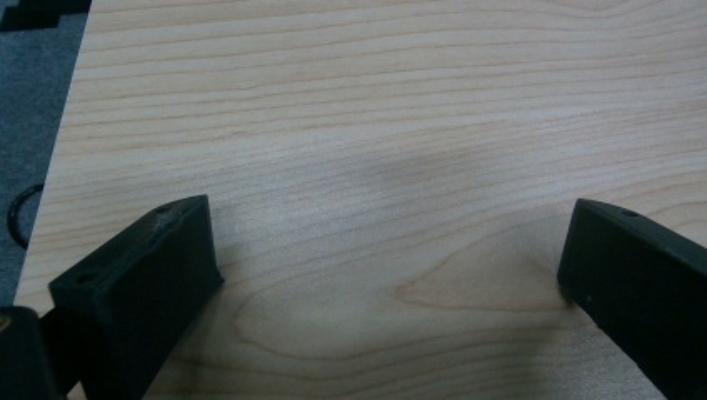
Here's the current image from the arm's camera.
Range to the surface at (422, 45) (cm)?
13 centimeters.

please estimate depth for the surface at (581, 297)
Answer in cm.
8 centimeters.

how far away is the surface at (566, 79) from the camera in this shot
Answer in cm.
13 centimeters.

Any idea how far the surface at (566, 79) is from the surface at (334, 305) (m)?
0.11 meters.

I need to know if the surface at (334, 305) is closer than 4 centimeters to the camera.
Nope.

